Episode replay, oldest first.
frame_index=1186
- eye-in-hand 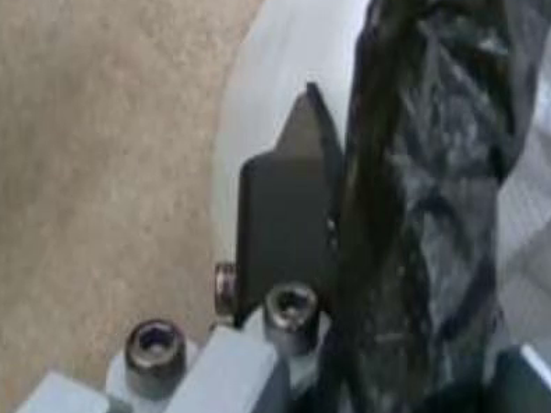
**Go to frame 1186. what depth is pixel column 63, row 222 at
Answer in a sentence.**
Along the camera's viewing axis, pixel column 63, row 222 is 45.1 centimeters out.

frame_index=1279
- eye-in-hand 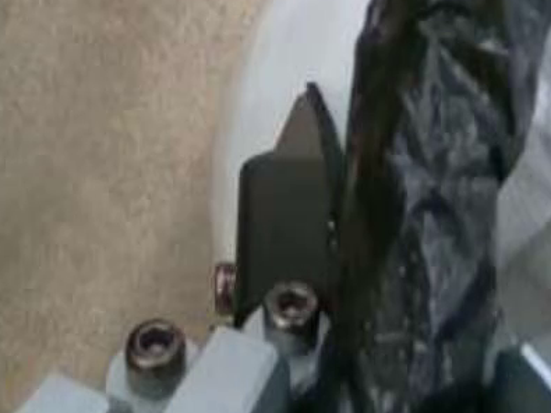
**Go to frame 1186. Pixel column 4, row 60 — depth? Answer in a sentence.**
Pixel column 4, row 60 appears at a camera distance of 46.3 centimeters.

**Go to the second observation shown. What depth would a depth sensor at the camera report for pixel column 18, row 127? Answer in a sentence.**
The camera sees pixel column 18, row 127 at a depth of 41.8 centimeters.

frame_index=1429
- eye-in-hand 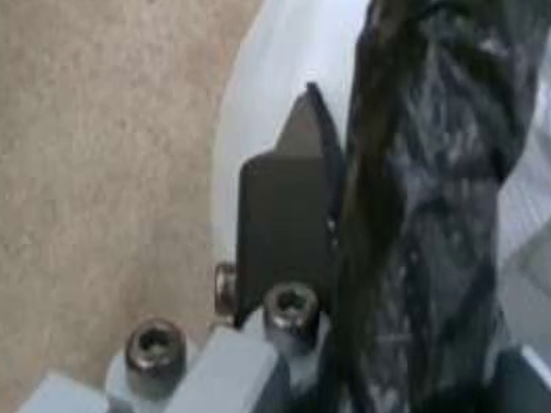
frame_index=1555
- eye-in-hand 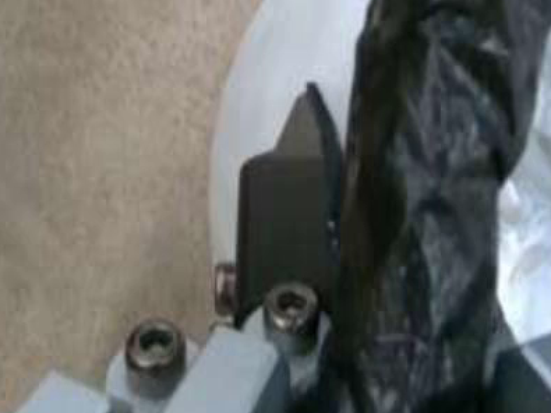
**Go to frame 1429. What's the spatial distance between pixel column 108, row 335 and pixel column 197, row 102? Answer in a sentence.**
The distance separating pixel column 108, row 335 and pixel column 197, row 102 is roughly 14.9 centimeters.

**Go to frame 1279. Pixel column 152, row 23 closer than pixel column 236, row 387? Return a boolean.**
false

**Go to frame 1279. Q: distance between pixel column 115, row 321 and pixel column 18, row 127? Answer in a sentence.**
Between pixel column 115, row 321 and pixel column 18, row 127, the distance is 10.8 centimeters.

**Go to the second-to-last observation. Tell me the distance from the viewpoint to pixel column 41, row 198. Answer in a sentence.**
Pixel column 41, row 198 appears at a camera distance of 46.3 centimeters.

